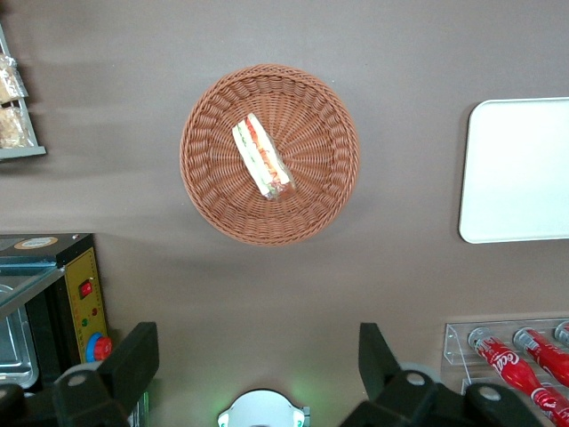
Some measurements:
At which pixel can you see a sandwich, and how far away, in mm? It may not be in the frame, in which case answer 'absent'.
column 261, row 159, 517 millimeters
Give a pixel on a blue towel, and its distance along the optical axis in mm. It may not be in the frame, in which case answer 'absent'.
absent
